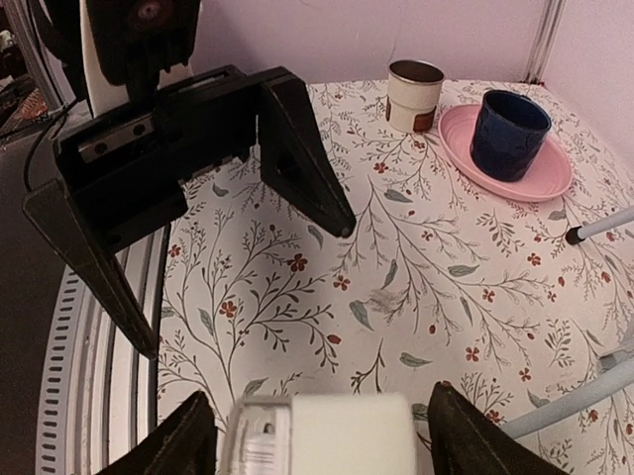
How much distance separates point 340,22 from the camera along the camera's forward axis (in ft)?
1.700

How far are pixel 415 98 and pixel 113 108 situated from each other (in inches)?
14.16

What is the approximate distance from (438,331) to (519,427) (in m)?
0.120

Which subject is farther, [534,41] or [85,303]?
[534,41]

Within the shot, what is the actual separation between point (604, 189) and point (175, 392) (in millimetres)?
597

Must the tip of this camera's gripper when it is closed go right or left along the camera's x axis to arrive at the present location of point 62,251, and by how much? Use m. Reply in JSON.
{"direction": "left", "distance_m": 0.094}

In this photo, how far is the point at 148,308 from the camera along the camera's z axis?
0.936 feet

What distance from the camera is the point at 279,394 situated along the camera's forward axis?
0.241 meters

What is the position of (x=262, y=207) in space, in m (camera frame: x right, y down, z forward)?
(-0.061, -0.030, 0.359)

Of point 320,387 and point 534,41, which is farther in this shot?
point 534,41

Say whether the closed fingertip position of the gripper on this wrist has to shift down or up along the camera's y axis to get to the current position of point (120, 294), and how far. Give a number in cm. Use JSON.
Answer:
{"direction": "up", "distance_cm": 3.1}

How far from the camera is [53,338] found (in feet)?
0.848

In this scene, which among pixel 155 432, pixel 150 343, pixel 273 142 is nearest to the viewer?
pixel 155 432

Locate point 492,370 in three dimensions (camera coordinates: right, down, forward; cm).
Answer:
(14.7, 11.4, 24.3)

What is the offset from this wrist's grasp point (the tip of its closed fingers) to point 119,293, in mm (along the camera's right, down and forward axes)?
(-72, -32, 11)

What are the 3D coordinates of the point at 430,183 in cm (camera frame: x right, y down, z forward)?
(13.1, -6.1, 37.8)

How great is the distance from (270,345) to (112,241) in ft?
0.517

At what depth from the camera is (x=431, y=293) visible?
0.957ft

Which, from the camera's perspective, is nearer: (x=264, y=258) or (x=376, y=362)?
(x=376, y=362)

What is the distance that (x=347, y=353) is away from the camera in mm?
261

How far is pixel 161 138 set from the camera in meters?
0.138

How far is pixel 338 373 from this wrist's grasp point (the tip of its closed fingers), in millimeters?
168

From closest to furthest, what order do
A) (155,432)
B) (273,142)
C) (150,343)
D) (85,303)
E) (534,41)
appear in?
(155,432) < (150,343) < (273,142) < (85,303) < (534,41)

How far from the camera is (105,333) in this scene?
0.266 m

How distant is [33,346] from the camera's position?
9.86 inches

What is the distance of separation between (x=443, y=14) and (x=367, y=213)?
1.531 feet

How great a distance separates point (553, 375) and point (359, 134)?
368 mm
